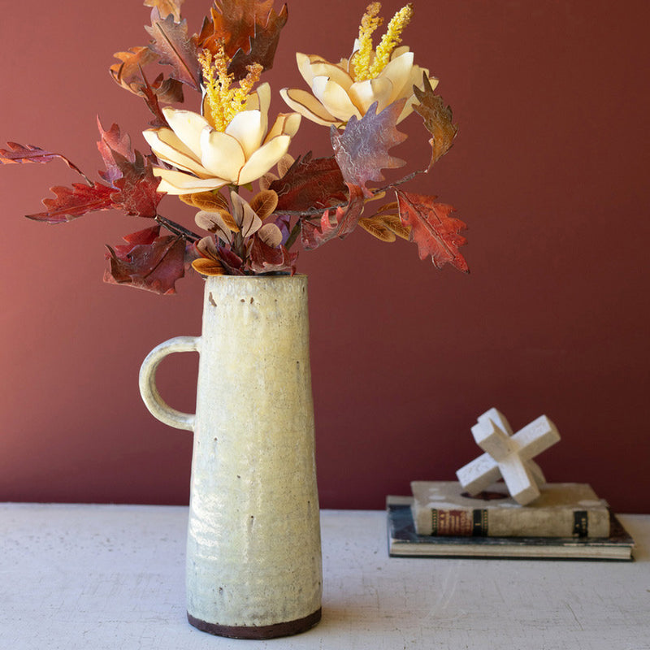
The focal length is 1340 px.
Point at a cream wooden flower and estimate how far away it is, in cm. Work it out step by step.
Position in the image: (221, 147)
Opposite edges: (154, 168), (299, 124)
Apparent size = √((299 - 154)² + (168 - 124)²) = 152 px
Actual size ≈ 13.1 cm
Depth = focal length × actual size / apparent size = 1340 × 13.1 / 152 = 115.5 cm
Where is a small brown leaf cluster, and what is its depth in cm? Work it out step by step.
Position in the image: (240, 235)
Opposite edges: (182, 197), (295, 268)
Apparent size = √((295 - 182)² + (268 - 197)²) = 133 px
Actual size ≈ 12.0 cm
Depth = focal length × actual size / apparent size = 1340 × 12.0 / 133 = 120.9 cm
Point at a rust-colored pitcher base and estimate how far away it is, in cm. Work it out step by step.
Position in the image: (257, 630)
Opposite edges: (194, 626), (319, 620)
Apparent size = √((319 - 194)² + (626 - 620)²) = 125 px
Actual size ≈ 11.6 cm
Depth = focal length × actual size / apparent size = 1340 × 11.6 / 125 = 124.4 cm
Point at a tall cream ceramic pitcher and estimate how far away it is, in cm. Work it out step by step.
Position in the image: (249, 458)
Opposite edges: (244, 278), (257, 636)
Apparent size = √((257 - 244)² + (636 - 278)²) = 358 px
Actual size ≈ 32.9 cm
Depth = focal length × actual size / apparent size = 1340 × 32.9 / 358 = 123.1 cm
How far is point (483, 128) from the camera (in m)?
1.628
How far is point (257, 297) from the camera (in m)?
1.217
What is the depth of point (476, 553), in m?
1.459
